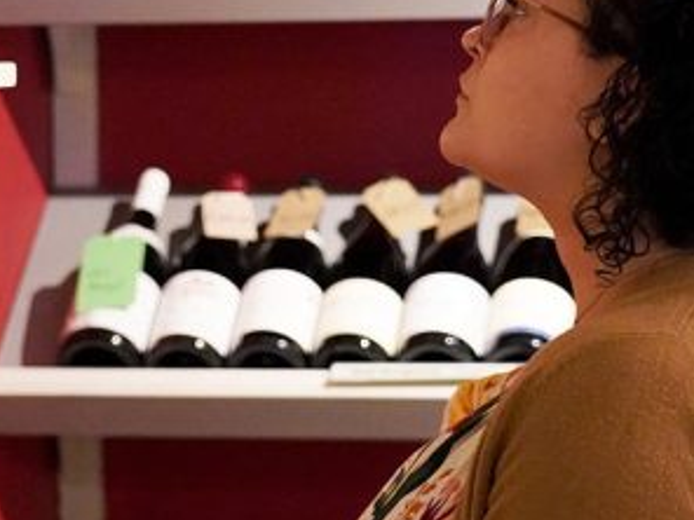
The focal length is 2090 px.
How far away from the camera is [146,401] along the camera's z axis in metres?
2.45

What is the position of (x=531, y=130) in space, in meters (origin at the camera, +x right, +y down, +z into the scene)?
(0.12, -0.08, 1.36)

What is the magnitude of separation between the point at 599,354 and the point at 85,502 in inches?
71.6

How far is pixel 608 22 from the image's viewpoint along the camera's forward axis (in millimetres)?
1317

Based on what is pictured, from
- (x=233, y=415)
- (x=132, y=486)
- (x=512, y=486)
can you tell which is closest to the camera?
(x=512, y=486)

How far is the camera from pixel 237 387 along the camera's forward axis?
243 centimetres

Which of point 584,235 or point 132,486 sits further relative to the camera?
point 132,486

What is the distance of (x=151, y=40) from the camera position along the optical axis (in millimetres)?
2887

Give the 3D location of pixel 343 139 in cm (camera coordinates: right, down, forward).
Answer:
(0, -16, 285)

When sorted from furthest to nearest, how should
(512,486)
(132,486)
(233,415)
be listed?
1. (132,486)
2. (233,415)
3. (512,486)

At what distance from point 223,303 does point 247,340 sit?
0.08 m

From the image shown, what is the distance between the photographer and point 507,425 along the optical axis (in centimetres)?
120

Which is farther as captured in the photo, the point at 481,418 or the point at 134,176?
the point at 134,176

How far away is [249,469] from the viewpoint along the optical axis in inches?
113

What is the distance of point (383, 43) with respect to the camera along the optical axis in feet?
9.30

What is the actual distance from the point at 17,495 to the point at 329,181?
591 mm

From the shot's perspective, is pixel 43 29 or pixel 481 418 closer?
pixel 481 418

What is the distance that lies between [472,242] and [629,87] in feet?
4.40

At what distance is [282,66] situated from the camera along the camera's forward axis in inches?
113

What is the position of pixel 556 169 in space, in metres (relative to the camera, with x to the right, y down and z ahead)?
(0.14, -0.06, 1.35)

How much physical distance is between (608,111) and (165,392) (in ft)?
4.03

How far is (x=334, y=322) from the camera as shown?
2501 millimetres

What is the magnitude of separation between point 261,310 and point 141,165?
46cm
